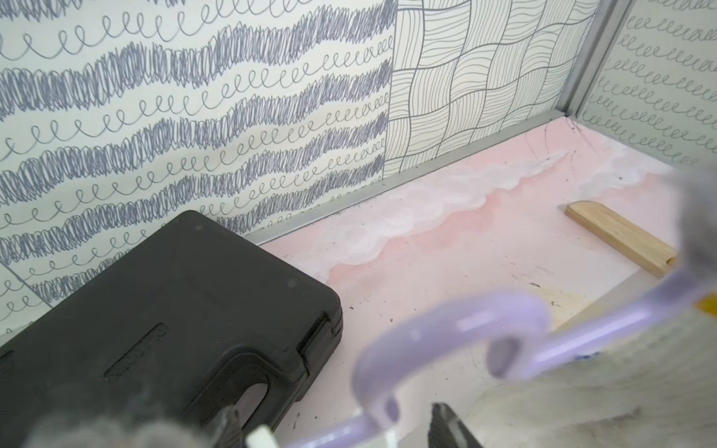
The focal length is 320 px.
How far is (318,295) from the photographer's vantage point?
240 millimetres

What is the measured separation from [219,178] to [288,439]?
0.238 meters

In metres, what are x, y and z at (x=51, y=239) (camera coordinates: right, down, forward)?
(-0.279, 0.013, 0.273)

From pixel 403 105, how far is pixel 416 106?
0.89 inches

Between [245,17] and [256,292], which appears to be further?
[245,17]

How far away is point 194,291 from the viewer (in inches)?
9.43

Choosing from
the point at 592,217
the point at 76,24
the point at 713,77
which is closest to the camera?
the point at 76,24

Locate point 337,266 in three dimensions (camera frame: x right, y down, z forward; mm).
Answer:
(-24, 43, 343)

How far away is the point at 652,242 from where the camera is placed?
35.2 centimetres

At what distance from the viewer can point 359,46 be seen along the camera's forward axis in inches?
13.44

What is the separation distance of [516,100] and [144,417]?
0.601 meters

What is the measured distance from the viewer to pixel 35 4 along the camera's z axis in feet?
0.650

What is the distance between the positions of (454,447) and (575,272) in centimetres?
33.0

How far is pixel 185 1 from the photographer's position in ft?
0.792

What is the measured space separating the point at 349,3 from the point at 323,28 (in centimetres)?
3.2

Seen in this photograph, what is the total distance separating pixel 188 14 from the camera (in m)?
0.246

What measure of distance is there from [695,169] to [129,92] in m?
0.729

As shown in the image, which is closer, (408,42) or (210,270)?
(210,270)

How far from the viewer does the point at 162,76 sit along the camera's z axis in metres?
0.257

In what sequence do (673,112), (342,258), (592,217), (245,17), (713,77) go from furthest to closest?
(673,112), (713,77), (592,217), (342,258), (245,17)

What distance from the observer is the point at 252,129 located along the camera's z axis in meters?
0.324

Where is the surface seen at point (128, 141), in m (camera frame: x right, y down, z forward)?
(-0.198, -0.066, 0.267)

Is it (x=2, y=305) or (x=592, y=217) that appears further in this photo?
(x=592, y=217)
